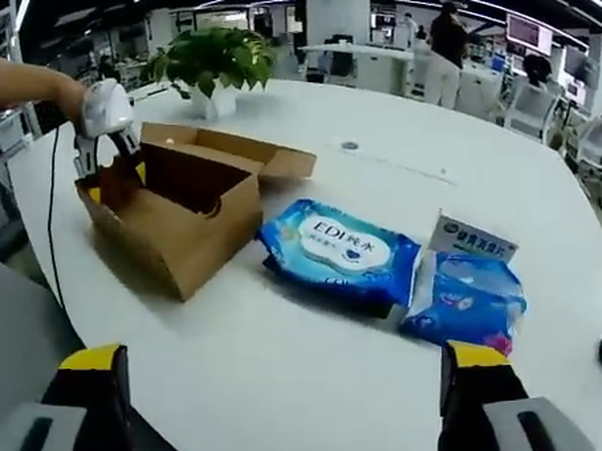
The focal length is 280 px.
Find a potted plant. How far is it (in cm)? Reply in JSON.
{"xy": [207, 64], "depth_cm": 64.5}
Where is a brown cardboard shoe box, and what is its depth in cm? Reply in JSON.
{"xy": [142, 220], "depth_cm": 41.5}
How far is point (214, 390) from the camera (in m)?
0.22
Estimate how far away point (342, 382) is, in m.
0.22
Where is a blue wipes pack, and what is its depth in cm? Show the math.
Location: (325, 250)
Opposite edges: (264, 224), (411, 282)
Span in pixels = sqrt((411 - 264)^2 + (282 - 224)^2) = 158 px
Real span ≈ 17.2 cm
Depth = focal length * real span / span in pixels = 280 * 17.2 / 158 = 30.5 cm
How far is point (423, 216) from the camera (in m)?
0.39
